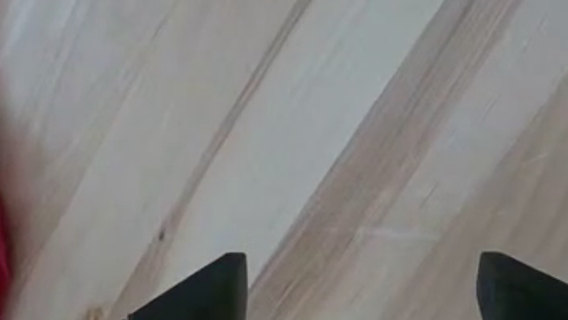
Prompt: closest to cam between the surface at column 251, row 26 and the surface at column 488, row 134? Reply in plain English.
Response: Measured from the camera, the closer of the surface at column 251, row 26 and the surface at column 488, row 134 is the surface at column 488, row 134.

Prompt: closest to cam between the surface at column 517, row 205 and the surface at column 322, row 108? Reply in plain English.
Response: Measured from the camera, the closer of the surface at column 517, row 205 and the surface at column 322, row 108 is the surface at column 517, row 205.

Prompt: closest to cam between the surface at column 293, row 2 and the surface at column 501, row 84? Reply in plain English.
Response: Measured from the camera, the closer of the surface at column 293, row 2 and the surface at column 501, row 84 is the surface at column 501, row 84.

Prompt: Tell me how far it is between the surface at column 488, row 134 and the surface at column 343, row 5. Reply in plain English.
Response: The distance of the surface at column 488, row 134 from the surface at column 343, row 5 is about 7.0 centimeters.

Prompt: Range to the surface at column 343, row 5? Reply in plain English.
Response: The estimated depth of the surface at column 343, row 5 from the camera is 19.2 centimeters.

